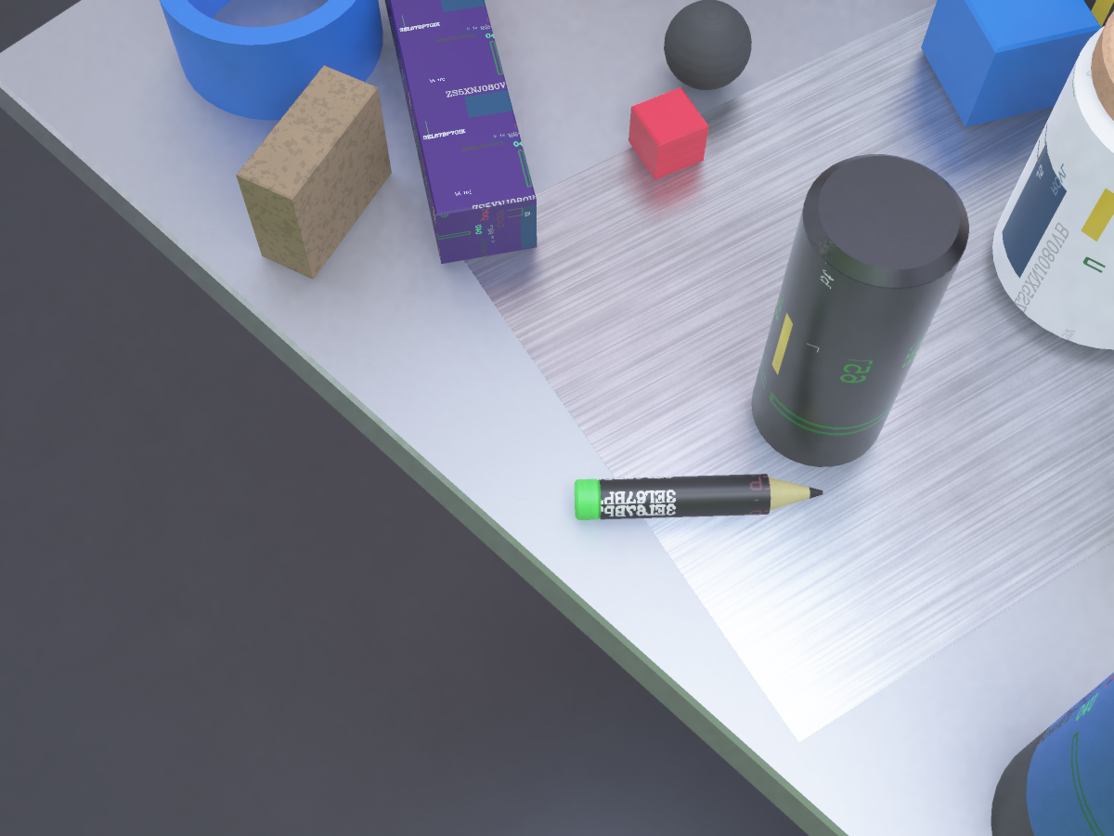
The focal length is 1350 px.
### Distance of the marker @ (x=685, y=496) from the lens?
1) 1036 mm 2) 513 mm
2

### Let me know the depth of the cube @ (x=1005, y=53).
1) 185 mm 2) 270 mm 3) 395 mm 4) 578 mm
4

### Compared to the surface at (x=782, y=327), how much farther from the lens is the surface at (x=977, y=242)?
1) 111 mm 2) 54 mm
1

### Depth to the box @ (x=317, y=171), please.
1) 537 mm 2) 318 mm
1

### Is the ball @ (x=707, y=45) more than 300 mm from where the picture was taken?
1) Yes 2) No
1

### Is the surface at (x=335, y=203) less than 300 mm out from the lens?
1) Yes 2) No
2

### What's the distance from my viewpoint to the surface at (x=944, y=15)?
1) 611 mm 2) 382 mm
1

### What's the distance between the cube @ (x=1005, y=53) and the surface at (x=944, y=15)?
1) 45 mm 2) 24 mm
1

